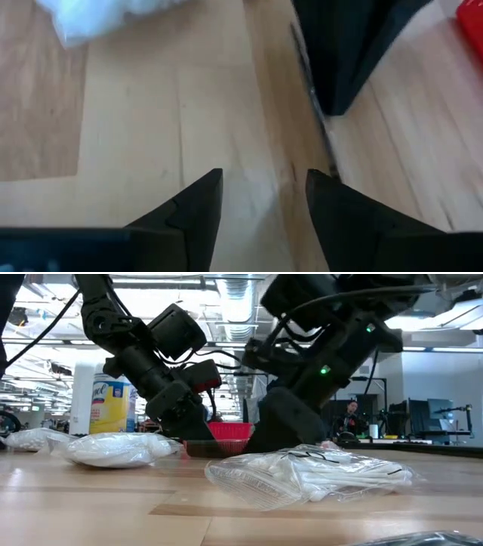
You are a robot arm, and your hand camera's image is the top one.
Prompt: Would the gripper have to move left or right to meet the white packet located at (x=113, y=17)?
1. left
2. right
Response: 1

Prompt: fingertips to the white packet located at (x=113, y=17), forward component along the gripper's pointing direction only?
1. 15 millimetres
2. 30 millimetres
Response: 2

